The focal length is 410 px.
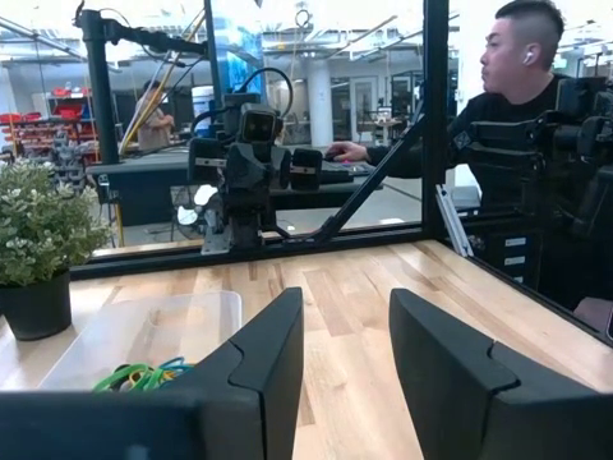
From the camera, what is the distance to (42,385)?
1.098 ft

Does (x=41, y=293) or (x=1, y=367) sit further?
(x=41, y=293)

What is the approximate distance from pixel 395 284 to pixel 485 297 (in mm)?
96

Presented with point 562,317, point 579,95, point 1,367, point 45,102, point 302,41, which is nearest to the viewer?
point 1,367

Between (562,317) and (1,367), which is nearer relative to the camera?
(1,367)

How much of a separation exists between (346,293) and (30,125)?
13.135 ft

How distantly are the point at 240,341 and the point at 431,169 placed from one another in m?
0.611

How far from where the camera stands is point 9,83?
3627mm

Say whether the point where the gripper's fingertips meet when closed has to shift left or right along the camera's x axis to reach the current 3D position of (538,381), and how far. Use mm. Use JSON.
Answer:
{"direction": "right", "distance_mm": 23}

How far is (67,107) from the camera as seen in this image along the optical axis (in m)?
3.547

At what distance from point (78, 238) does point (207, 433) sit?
452mm

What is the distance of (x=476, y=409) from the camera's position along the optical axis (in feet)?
0.201

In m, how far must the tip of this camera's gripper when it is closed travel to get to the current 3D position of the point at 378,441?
0.209

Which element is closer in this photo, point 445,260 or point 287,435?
point 287,435

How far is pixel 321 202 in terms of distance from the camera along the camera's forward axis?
30.01 inches

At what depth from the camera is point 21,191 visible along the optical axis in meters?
0.418

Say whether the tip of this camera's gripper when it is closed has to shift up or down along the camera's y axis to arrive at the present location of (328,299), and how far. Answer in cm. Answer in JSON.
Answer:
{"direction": "down", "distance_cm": 5.4}

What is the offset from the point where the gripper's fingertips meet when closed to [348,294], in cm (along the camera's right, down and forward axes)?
(3.4, 5.0, 34.3)

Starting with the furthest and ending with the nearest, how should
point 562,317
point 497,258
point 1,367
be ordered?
point 497,258 > point 562,317 > point 1,367

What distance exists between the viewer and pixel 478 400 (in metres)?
0.061

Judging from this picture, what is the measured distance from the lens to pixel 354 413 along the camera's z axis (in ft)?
0.976

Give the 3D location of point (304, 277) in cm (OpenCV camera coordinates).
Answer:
(-0.2, 5.7, 49.0)

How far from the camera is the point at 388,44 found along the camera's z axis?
3.432 meters

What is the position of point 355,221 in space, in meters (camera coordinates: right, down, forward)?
(0.079, -0.013, 0.664)

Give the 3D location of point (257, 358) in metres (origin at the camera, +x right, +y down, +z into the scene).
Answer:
(-0.008, 0.021, 0.068)

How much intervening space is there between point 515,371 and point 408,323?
0.092 ft

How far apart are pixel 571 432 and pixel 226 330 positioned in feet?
1.240
